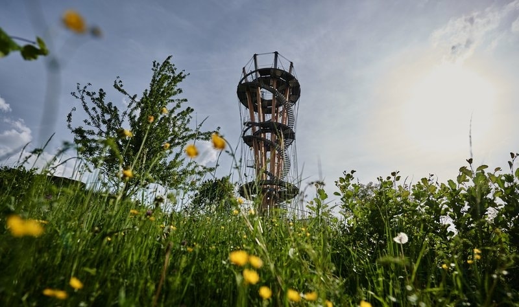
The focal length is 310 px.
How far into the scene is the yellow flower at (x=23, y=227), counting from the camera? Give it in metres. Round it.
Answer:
0.20
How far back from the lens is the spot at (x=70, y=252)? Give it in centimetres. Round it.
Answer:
28
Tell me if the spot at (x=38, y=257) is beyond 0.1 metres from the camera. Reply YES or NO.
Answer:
YES.
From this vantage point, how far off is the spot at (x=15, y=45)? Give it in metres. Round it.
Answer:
0.20
